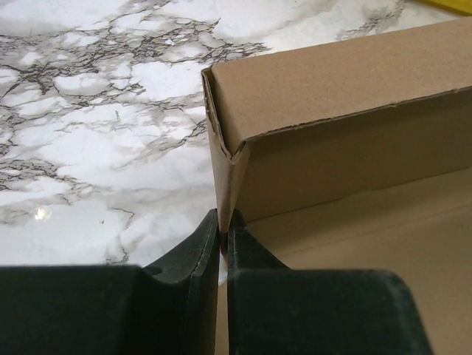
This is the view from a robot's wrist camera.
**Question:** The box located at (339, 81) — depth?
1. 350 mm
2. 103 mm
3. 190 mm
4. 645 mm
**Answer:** 2

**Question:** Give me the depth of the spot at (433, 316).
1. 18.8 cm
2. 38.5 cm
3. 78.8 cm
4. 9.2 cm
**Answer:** 1

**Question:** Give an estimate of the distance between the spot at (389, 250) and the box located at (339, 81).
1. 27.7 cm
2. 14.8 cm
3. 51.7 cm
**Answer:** 2

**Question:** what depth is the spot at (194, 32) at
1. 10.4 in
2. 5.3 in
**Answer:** 1

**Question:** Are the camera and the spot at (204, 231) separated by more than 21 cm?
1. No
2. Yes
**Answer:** 1

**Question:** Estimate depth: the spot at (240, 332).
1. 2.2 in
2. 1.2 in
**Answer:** 2

